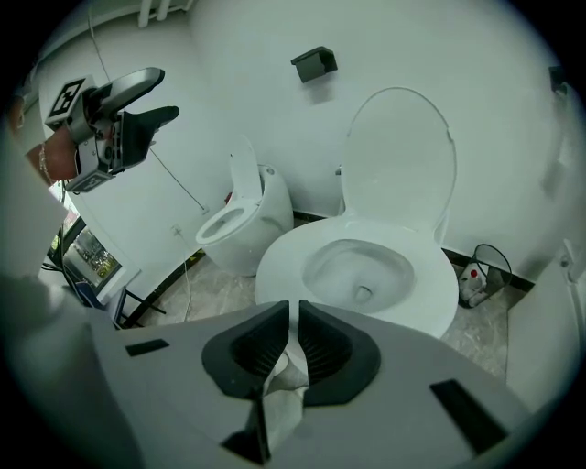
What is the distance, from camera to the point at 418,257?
303 millimetres

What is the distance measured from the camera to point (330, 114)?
563 mm

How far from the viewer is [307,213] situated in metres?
1.203

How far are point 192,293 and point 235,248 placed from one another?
0.655 meters

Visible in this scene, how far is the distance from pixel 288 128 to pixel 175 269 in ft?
4.981

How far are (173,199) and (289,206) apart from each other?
3.337 ft

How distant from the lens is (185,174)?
0.968 meters

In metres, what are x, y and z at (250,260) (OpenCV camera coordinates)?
(-0.257, 0.155, 0.795)

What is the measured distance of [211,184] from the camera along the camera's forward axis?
3.835ft

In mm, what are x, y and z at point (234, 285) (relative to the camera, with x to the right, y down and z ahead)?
(-412, 356, 895)

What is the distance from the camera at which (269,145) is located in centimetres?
95.2

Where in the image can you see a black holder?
(315, 63)

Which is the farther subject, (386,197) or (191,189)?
(191,189)

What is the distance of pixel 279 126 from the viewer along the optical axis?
78.8 cm

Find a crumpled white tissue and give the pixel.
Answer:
(286,393)

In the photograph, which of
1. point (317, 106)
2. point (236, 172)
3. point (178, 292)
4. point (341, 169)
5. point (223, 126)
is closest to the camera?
point (341, 169)

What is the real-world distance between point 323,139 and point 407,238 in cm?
66.9

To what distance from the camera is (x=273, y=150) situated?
0.971 metres

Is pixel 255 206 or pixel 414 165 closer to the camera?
pixel 414 165
